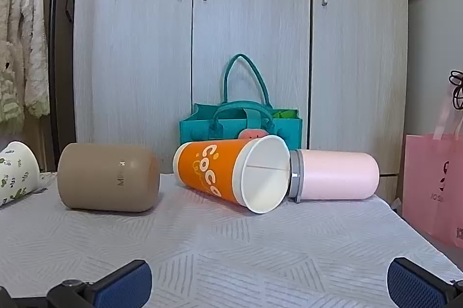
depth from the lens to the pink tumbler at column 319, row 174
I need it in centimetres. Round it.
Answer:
Close to 43 centimetres.
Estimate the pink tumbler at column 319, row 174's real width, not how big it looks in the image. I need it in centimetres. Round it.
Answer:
Approximately 6 centimetres.
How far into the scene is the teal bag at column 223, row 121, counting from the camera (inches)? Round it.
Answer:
Its depth is about 34 inches.
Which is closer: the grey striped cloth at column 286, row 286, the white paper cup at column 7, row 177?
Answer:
Looks like the grey striped cloth.
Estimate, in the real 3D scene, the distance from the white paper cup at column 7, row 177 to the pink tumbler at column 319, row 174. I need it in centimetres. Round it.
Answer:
Straight line: 38 centimetres.
